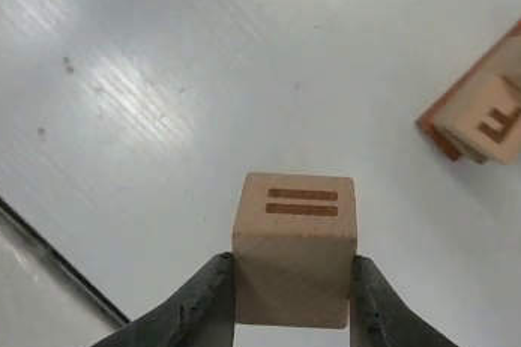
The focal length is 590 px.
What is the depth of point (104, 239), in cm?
34.4
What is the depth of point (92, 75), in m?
0.326
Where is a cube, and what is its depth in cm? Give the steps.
Position in the image: (293, 235)
Edge pixels: (290, 325), (298, 176)
Span in the image = sqrt((298 - 290)^2 + (325 - 176)^2) = 149 px
Real span: about 3.9 cm
Distance from the camera = focal length * real span / span in the image = 590 * 3.9 / 149 = 15.4 cm
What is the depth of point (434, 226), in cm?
34.4
